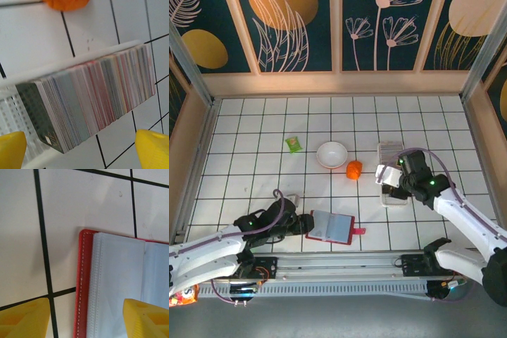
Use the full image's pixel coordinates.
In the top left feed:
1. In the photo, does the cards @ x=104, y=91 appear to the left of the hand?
no
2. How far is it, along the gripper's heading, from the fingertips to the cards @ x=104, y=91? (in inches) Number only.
3.2
